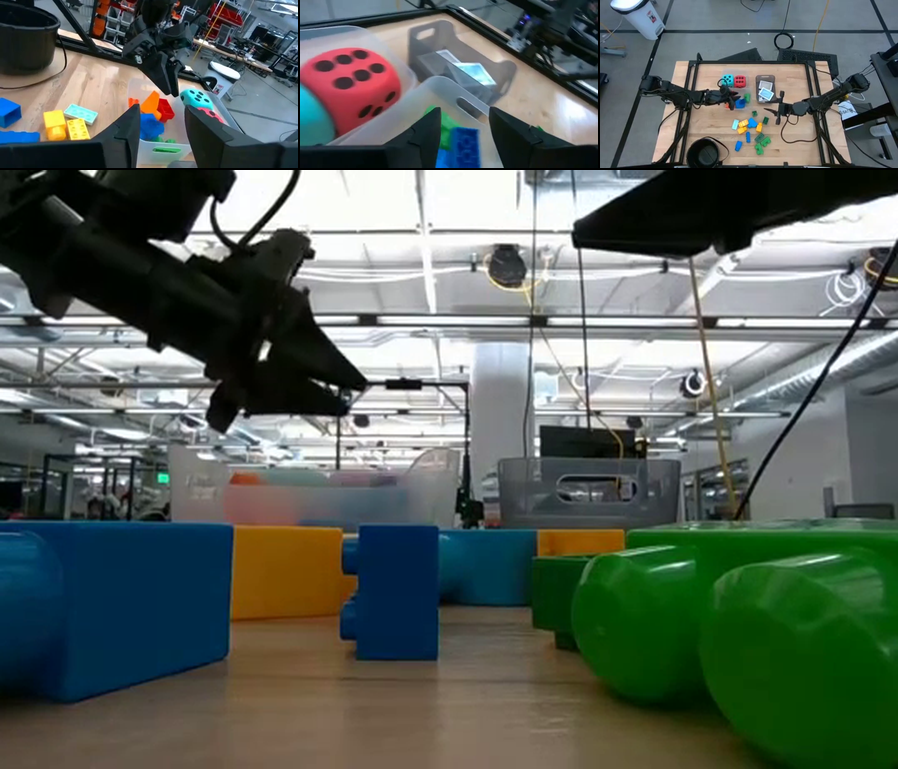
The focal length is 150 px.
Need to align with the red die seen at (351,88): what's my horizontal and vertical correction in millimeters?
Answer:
106 mm to the left and 3 mm up
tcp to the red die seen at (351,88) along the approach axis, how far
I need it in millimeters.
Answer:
approximately 38 mm
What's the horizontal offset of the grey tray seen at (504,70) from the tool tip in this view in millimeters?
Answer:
106 mm to the right
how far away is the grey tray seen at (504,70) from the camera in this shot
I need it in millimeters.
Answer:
approximately 324 mm
